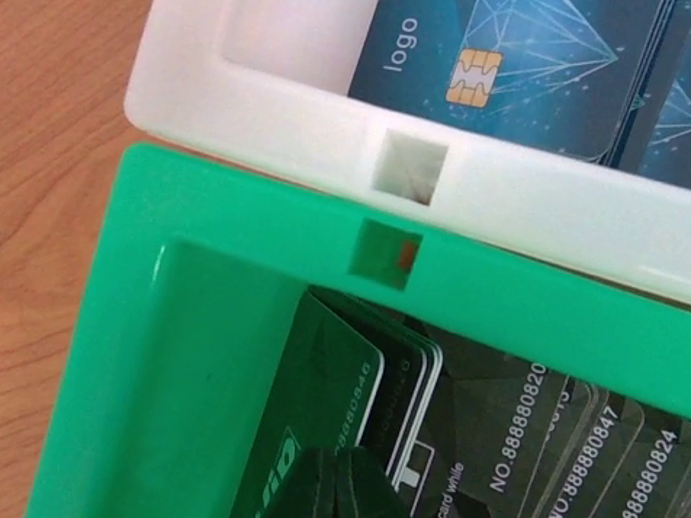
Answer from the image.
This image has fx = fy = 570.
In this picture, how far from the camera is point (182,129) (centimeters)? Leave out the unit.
7.4
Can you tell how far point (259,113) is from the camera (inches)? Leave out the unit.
2.9
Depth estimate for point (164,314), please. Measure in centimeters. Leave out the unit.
8.0
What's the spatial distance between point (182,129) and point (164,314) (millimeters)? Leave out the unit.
26
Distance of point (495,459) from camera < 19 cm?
Yep
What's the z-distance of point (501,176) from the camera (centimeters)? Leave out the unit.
6.7
